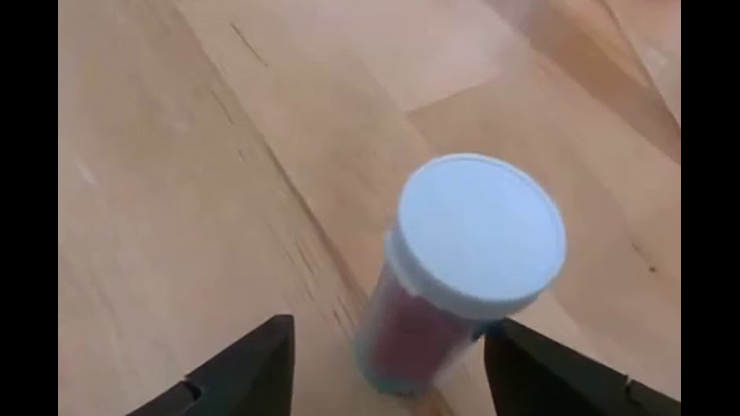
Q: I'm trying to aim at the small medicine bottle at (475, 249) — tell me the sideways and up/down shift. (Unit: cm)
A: 0.8 to the right, then 2.9 up
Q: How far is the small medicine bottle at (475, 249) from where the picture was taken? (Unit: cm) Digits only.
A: 7.5
